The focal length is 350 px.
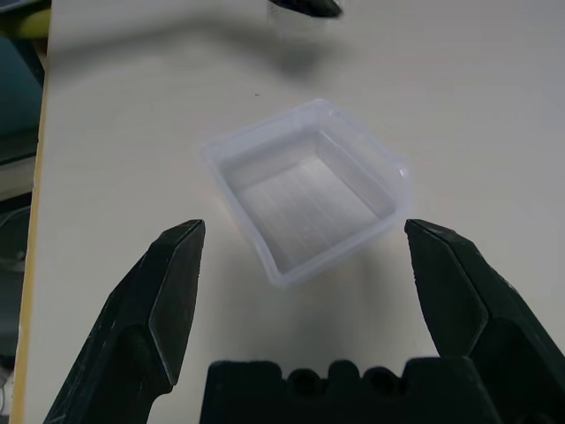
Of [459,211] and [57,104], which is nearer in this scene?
[459,211]

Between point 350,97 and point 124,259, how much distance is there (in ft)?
0.747

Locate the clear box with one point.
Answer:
(307, 199)

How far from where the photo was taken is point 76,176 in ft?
0.858

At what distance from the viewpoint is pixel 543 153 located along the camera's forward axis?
0.252 m

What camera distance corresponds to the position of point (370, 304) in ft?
0.640

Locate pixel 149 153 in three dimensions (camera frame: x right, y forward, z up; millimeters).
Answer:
(-102, 279, 47)

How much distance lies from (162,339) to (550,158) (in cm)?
28.7

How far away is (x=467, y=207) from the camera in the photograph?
0.229 meters

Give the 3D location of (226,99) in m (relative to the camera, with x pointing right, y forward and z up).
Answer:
(-0.047, 0.320, 0.103)

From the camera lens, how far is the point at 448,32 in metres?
0.376

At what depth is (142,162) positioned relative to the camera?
0.890 feet

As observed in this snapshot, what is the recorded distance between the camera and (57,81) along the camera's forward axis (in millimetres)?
345

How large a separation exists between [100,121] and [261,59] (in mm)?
168

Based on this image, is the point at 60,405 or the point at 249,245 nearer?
the point at 60,405

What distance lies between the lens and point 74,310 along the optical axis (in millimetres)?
195

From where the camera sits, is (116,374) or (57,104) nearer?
(116,374)

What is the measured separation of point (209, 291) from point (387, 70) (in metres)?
0.268
